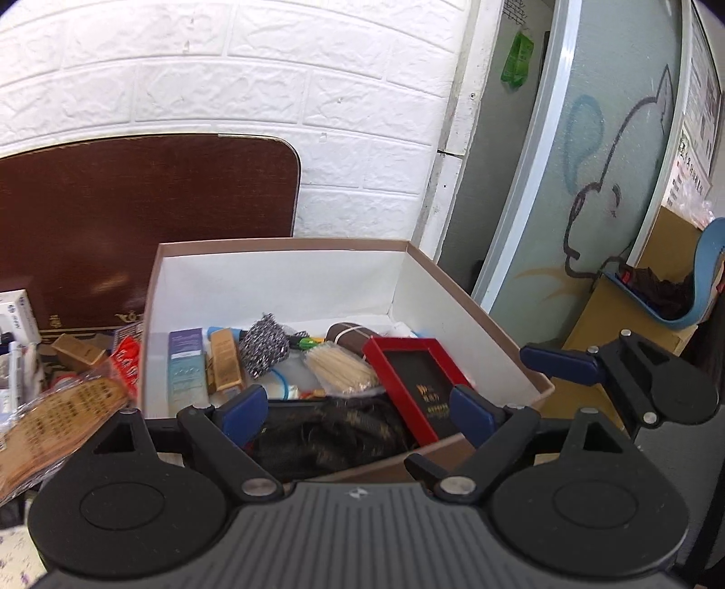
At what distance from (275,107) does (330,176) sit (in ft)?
0.39

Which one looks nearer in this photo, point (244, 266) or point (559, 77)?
point (244, 266)

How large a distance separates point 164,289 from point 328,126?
0.887 feet

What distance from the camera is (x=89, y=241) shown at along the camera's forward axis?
279mm

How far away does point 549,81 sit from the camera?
40.6cm

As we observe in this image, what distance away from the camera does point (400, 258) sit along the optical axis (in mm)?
443

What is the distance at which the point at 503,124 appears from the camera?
150.7 cm

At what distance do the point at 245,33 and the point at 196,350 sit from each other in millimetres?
355

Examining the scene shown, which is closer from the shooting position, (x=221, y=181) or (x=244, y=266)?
(x=221, y=181)

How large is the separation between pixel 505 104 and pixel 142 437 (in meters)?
1.96

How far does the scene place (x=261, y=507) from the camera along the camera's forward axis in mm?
53

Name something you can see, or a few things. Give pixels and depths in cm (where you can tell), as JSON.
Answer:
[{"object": "red case", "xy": [415, 385]}, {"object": "box", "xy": [480, 313], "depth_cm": 32.8}]

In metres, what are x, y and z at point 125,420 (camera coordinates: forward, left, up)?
(0.080, 0.070, -0.034)

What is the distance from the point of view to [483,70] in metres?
0.37

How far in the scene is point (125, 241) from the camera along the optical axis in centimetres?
30.0

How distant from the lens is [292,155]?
1.079 ft

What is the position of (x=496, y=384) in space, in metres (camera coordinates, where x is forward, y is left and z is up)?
(0.306, -0.135, -0.076)

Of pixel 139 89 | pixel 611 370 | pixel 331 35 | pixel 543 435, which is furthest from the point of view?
pixel 331 35
